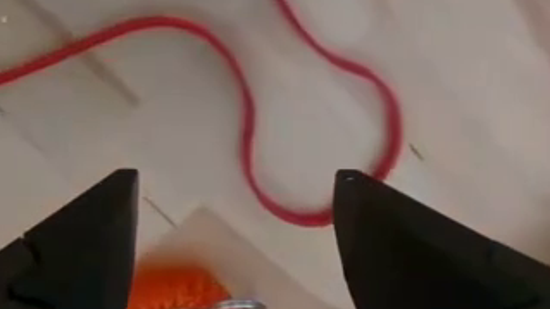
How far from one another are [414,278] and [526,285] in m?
0.015

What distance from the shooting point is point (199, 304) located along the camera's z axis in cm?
14.9

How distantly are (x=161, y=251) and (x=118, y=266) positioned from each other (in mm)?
57

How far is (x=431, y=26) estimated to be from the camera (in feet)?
0.446

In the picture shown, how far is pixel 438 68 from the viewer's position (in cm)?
14.3

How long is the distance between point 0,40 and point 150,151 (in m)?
0.042

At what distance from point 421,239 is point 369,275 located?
1.7 cm

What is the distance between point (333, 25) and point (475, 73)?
0.137 feet

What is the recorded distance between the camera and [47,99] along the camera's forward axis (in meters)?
0.114

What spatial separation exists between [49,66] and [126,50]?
0.65 inches

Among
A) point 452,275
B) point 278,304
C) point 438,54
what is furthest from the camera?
point 278,304

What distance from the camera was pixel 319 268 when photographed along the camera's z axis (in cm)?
16.4

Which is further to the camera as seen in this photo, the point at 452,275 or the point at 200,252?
the point at 200,252

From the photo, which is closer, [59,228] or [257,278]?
[59,228]

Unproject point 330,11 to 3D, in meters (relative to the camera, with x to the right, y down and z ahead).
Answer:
(0.012, -0.032, 0.126)

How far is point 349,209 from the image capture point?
0.333 feet

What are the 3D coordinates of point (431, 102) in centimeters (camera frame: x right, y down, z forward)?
(3.8, -1.3, 14.7)

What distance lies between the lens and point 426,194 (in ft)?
0.534

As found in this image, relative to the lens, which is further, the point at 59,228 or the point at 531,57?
the point at 531,57

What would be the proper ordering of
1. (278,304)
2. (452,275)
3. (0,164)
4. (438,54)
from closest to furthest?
1. (452,275)
2. (0,164)
3. (438,54)
4. (278,304)

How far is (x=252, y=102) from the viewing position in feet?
0.429

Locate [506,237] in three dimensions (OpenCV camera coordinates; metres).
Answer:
(0.067, 0.024, 0.182)

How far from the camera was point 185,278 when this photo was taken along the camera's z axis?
14.7 centimetres
